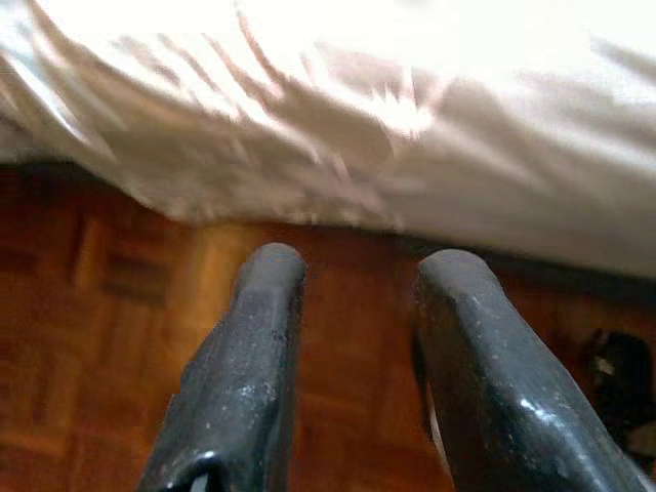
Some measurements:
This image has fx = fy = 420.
The spot at pixel (384, 153) or the wooden floor at (103, 308): which one is nearer the camera? The spot at pixel (384, 153) is closer.
The spot at pixel (203, 361) or the spot at pixel (518, 163): which one is nearer the camera? The spot at pixel (203, 361) is closer.
The spot at pixel (250, 137) or the spot at pixel (558, 34): which one is nearer the camera? The spot at pixel (558, 34) is closer.
Can you tell if the spot at pixel (150, 44) is more than 400 millimetres away from the camera? (Y/N) N
Depth reading at the spot at pixel (347, 47)? 279 millimetres, roughly.
Report the point-to-point distance between the spot at pixel (518, 163) and the wooden floor at (103, 308). Somewhere around 826 millimetres.
